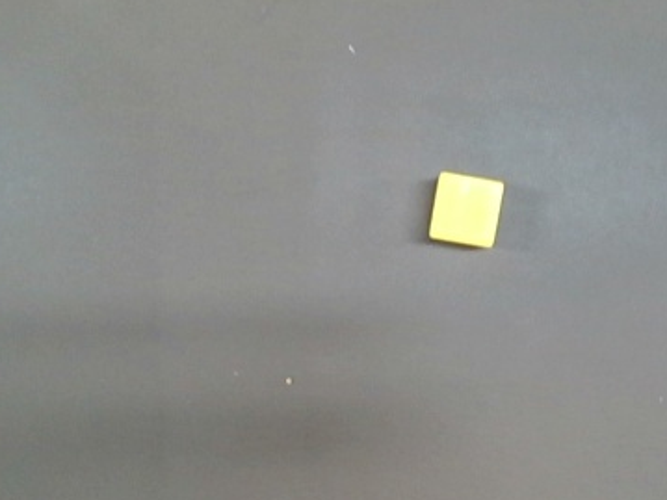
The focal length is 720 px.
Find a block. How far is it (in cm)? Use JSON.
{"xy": [467, 210], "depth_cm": 53.9}
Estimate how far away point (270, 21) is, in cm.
57.0
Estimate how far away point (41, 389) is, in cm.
60.9
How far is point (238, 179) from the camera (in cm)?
58.6
